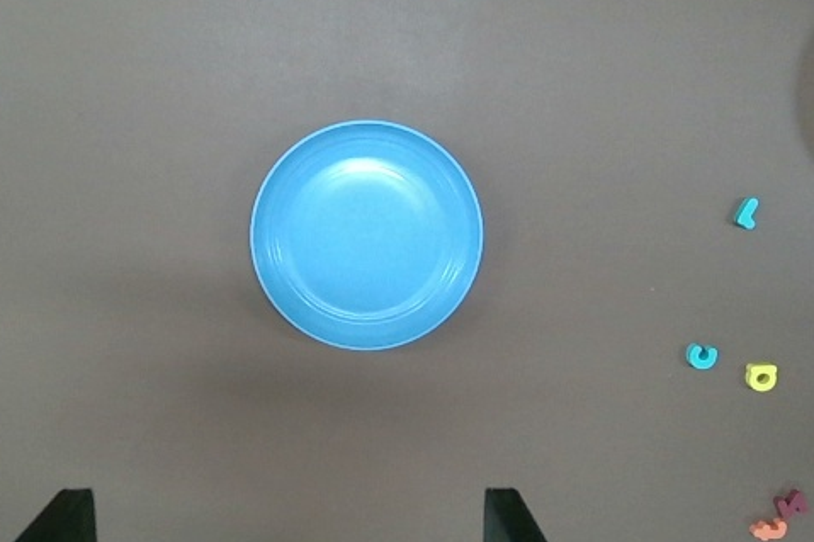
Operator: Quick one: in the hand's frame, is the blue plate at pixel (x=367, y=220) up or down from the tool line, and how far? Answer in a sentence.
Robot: Move the gripper 55 millimeters up.
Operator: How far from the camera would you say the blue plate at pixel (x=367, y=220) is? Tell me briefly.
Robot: Around 576 millimeters.
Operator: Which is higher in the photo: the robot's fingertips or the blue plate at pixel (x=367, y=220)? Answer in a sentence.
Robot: In the photo, the blue plate at pixel (x=367, y=220) appears higher than the robot's fingertips.
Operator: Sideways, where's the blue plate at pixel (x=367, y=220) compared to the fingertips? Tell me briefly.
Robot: Looks like 40 millimeters right.
